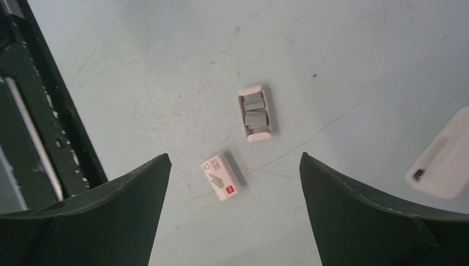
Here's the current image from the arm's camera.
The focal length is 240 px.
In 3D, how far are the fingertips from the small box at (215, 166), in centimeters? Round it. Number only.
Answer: 15
